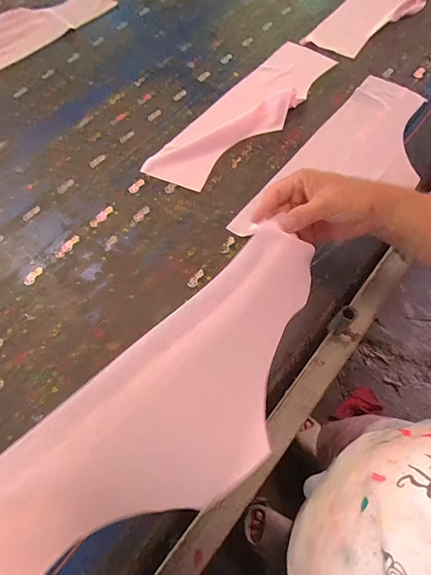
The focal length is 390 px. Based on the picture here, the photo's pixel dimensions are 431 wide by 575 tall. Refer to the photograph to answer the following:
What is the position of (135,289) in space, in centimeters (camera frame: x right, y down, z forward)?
(-12.1, 0.3, 58.3)

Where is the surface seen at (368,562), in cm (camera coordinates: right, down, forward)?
(12.2, 21.8, 30.6)

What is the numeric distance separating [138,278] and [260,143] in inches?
13.59

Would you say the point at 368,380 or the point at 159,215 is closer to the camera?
the point at 159,215

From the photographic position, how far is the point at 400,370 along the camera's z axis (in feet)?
4.715

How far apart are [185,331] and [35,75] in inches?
29.47

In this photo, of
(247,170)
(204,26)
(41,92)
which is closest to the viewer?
(247,170)

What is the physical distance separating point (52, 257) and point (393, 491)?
1.790 feet

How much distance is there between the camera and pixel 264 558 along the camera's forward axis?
1.140 meters

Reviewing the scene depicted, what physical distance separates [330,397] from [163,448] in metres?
1.110

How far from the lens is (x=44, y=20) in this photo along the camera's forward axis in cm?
89.7

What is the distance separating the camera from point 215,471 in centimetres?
42.0

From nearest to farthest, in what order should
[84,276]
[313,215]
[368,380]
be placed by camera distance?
[313,215] → [84,276] → [368,380]

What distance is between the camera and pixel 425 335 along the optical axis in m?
1.475

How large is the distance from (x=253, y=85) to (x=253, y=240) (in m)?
0.496

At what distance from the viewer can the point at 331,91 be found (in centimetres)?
77.0

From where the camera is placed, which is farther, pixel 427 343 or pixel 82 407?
pixel 427 343

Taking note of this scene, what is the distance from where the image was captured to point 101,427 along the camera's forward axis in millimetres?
393

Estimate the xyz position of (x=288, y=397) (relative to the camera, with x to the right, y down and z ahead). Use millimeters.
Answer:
(95, 143, 503)

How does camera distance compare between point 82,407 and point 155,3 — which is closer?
point 82,407

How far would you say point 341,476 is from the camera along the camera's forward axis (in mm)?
401

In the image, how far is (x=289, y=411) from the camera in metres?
0.497

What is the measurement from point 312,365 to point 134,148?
0.501 meters
